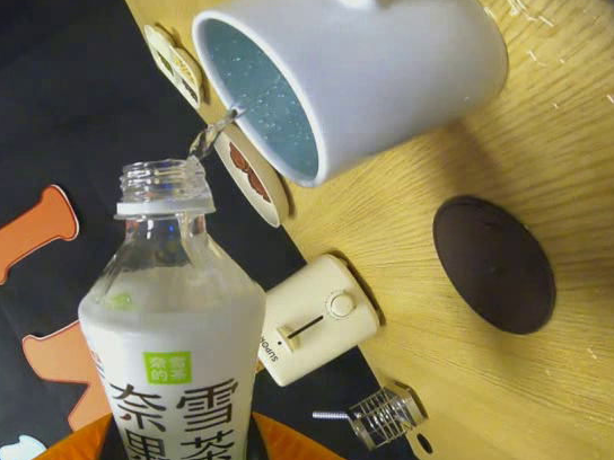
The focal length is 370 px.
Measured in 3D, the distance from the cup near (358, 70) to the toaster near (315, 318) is 0.38m.
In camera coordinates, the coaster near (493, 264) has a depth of 0.24m.
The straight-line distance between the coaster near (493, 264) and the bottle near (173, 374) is 0.23m.
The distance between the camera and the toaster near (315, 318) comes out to 0.43m.
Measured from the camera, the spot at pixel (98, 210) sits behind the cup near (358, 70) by 0.60m.
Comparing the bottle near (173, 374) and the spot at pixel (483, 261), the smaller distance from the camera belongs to the bottle near (173, 374).
